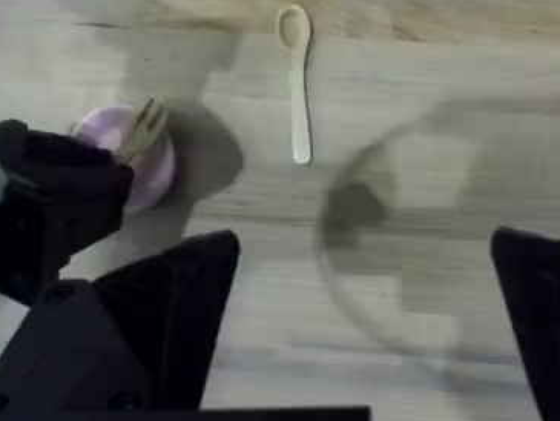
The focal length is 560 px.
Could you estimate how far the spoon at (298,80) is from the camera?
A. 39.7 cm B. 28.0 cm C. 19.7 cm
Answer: A.
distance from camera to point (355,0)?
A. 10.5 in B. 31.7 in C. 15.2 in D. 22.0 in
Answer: C.
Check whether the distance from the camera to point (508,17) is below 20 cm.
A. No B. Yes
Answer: A.
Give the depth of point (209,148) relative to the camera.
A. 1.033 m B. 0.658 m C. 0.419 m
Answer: C.
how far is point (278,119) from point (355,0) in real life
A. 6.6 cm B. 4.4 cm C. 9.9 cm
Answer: C.
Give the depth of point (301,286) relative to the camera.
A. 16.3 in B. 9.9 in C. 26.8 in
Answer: A.
